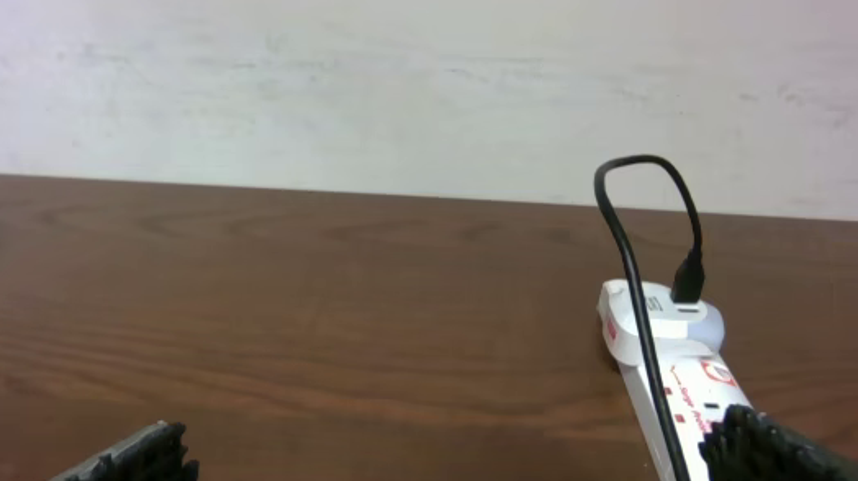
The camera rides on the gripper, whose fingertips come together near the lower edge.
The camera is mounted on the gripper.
Tell me the sideways offset of the black plug at 688,285 relative to the end effector. Give it in centimetres. Return JSON. Count left as positive.
=> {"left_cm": -16.0}
How far should I advance the hand so its fingertips are level with the black plug at 688,285? Give it in centimetres. Return JSON.
=> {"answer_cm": 23.3}
